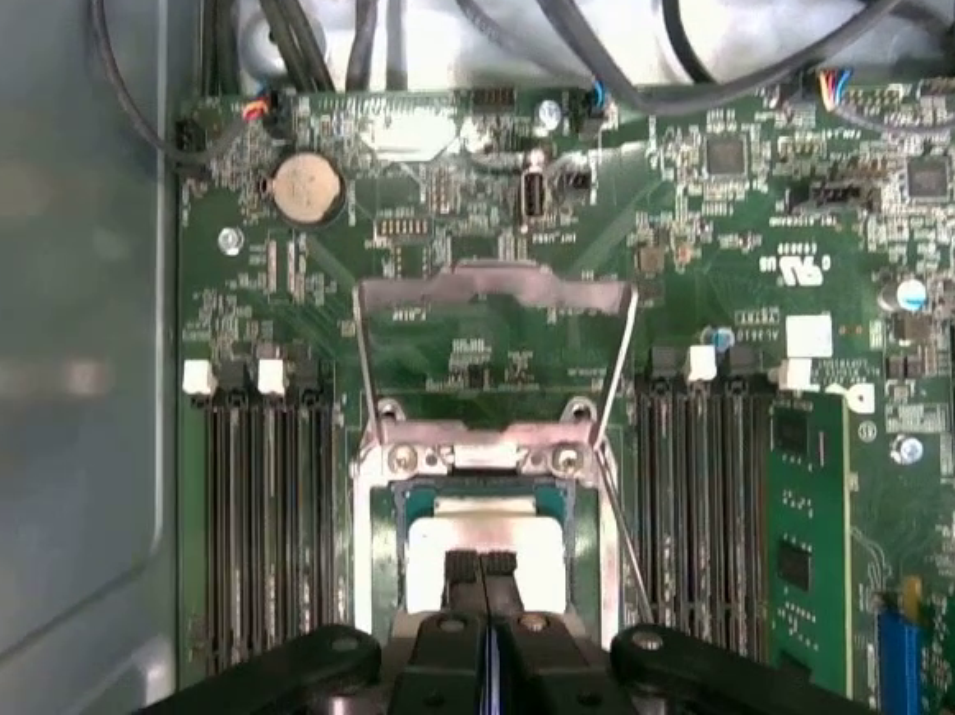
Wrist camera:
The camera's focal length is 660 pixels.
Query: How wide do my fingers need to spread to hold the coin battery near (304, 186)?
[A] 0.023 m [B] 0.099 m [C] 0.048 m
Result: A
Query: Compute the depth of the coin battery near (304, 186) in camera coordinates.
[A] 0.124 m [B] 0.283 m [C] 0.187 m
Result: C
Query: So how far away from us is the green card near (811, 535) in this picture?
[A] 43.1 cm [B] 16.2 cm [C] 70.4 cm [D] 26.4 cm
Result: B
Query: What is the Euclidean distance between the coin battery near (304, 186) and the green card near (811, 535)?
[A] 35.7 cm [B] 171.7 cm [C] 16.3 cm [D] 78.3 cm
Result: C
